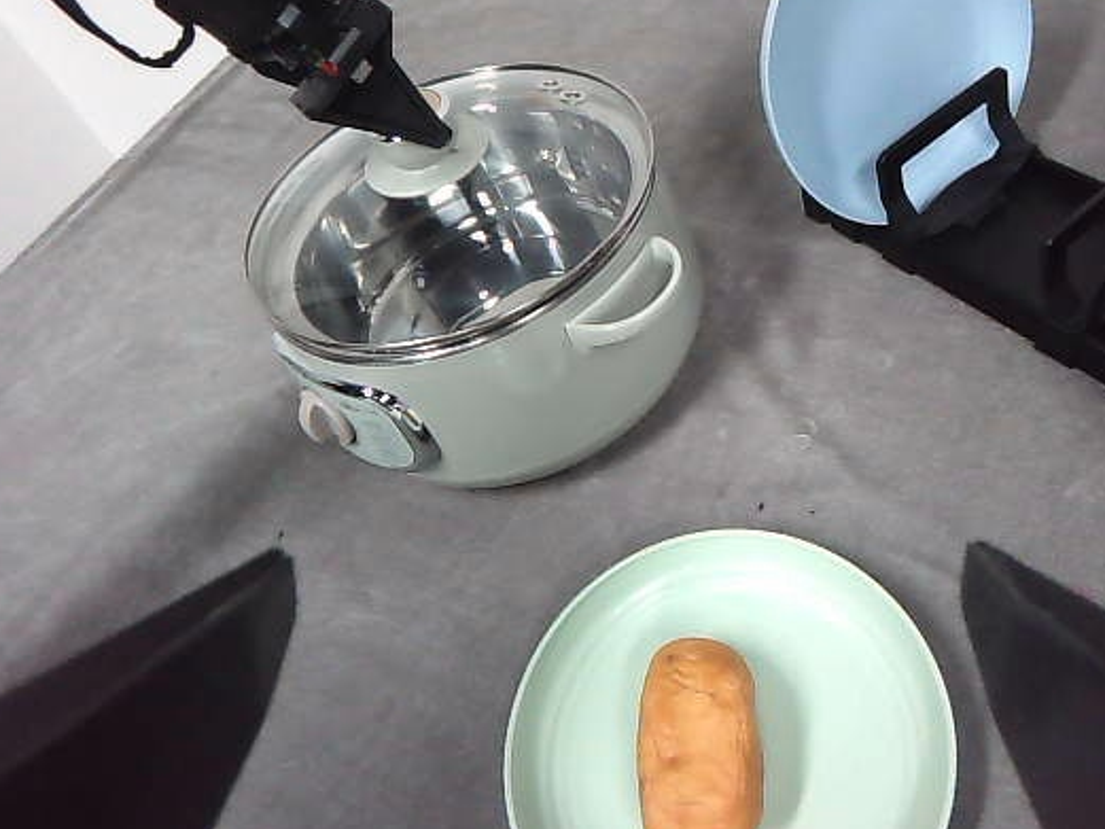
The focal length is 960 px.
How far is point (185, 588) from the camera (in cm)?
59.3
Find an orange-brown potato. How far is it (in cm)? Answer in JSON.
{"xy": [700, 745], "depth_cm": 39.5}
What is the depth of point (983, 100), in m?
0.585
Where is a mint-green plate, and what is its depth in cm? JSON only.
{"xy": [866, 645], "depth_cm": 44.5}
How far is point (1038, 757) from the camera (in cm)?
9.8
